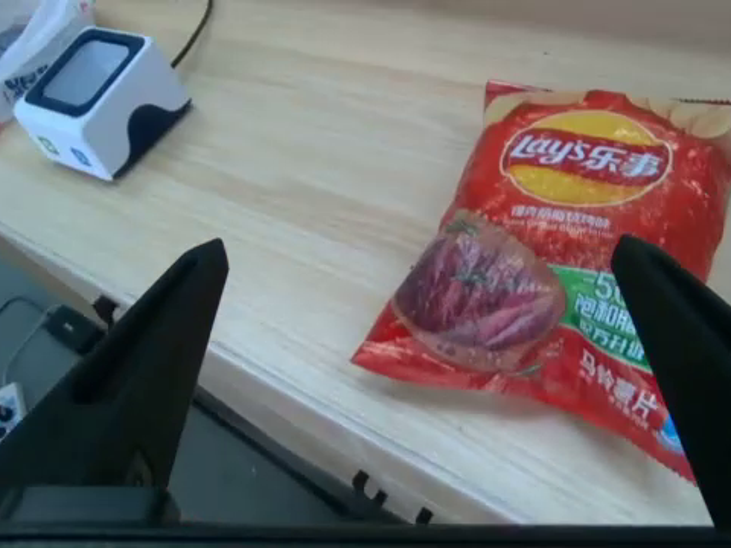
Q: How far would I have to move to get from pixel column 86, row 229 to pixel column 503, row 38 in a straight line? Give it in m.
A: Around 0.385 m
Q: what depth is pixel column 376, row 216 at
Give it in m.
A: Around 0.351 m
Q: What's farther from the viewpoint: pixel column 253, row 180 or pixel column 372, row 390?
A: Pixel column 253, row 180
